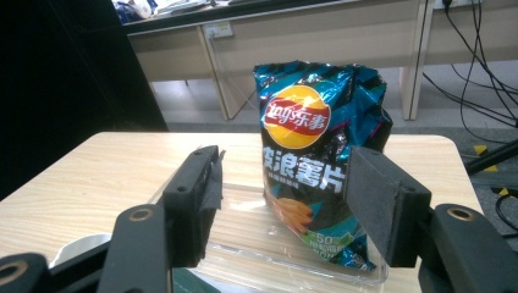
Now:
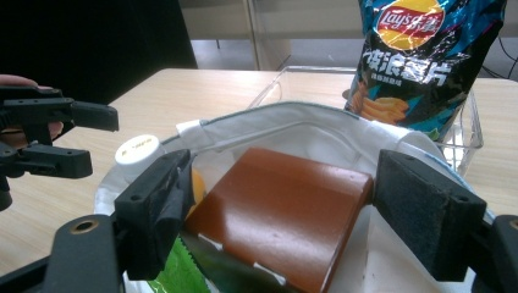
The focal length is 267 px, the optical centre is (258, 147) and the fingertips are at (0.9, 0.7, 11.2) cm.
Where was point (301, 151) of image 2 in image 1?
out of view
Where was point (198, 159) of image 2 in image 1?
out of view
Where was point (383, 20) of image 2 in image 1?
[269, 113]
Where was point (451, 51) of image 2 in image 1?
[343, 154]
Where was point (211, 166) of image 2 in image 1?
out of view
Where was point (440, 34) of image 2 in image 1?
[330, 132]
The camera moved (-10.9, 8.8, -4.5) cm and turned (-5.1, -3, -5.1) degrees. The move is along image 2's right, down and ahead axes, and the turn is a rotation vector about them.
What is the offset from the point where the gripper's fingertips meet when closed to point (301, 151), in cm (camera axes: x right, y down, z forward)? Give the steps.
Match in image 1: out of view, so can't triangulate
Depth by eye: about 26.2 cm
Right of the camera = (x - centre x) * depth / focal length = (301 - 258) * 26.2 / 267 = 4.2 cm
Down from the camera = (y - centre y) * depth / focal length = (151 - 147) * 26.2 / 267 = 0.4 cm
Offset = (right, down, depth) - fingertips = (4.2, 0.4, 26.2) - (0.9, 0.7, 11.2) = (3.3, -0.3, 15.0) cm
If I closed now, would that point be between the fingertips? no
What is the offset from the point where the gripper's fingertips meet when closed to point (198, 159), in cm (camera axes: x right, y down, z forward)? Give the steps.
Match in image 1: out of view, so can't triangulate
Depth by eye: about 27.4 cm
Right of the camera = (x - centre x) * depth / focal length = (198 - 258) * 27.4 / 267 = -6.2 cm
Down from the camera = (y - centre y) * depth / focal length = (159 - 147) * 27.4 / 267 = 1.2 cm
Offset = (right, down, depth) - fingertips = (-6.2, 1.2, 27.4) - (0.9, 0.7, 11.2) = (-7.1, 0.5, 16.2) cm
If I closed now, would that point be between the fingertips? no
